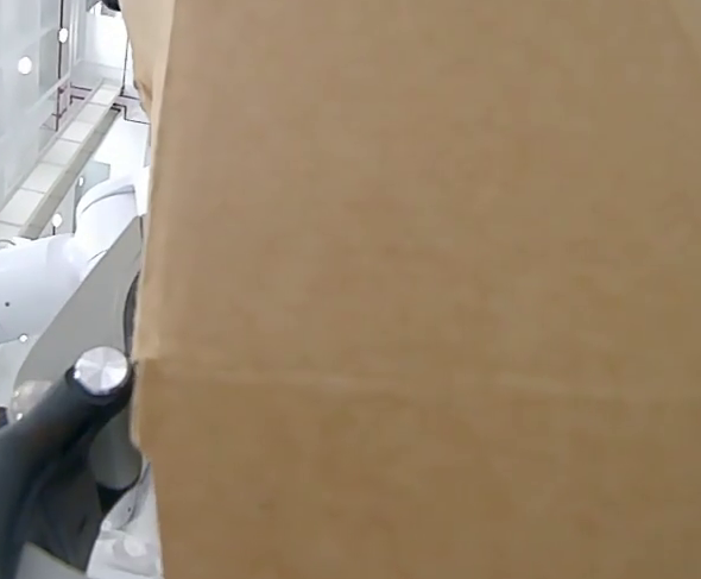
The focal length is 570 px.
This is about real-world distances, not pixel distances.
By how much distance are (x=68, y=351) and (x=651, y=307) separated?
0.078m

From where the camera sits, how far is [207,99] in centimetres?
6.7

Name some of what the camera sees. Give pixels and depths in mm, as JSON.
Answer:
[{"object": "brown cardboard carton", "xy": [496, 201], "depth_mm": 69}]

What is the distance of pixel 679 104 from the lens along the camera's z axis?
0.077m

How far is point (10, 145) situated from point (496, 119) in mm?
6628

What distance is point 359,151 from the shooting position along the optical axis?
0.223ft

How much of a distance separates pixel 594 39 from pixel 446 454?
0.057 metres

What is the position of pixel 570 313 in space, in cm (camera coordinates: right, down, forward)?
(2.2, 0.2, 6.5)

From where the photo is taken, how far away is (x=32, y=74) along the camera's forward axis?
5578 mm

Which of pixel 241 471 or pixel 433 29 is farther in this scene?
pixel 433 29

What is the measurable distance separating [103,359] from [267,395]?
0.040 meters

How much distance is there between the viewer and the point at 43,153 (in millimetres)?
5781

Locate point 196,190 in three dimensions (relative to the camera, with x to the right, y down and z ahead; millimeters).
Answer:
(-17, -11, 62)

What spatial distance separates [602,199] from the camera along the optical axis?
2.79 inches

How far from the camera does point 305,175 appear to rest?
6.6cm

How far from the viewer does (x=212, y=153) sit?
0.211 feet
